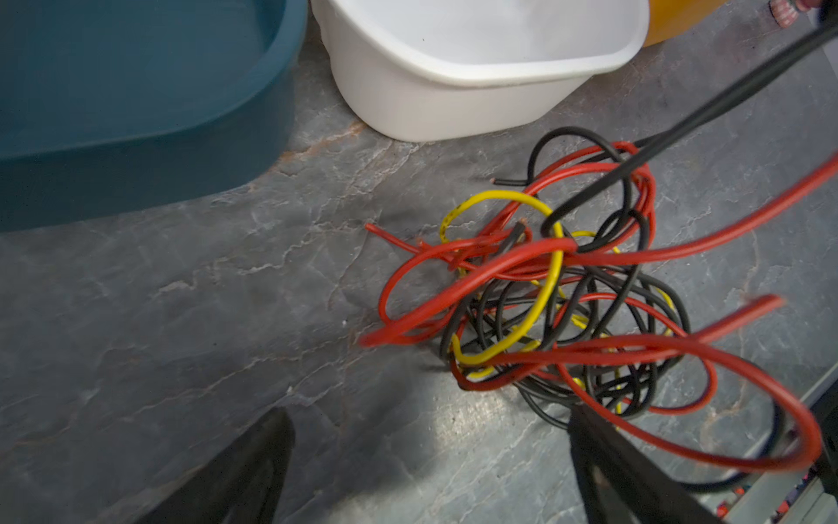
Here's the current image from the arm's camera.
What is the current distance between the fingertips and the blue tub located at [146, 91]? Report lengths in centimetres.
about 17.3 centimetres
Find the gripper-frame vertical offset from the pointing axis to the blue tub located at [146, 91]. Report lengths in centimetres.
9.0 centimetres up
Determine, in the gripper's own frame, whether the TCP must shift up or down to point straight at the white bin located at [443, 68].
up
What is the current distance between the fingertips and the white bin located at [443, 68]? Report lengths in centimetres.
about 11.2 centimetres
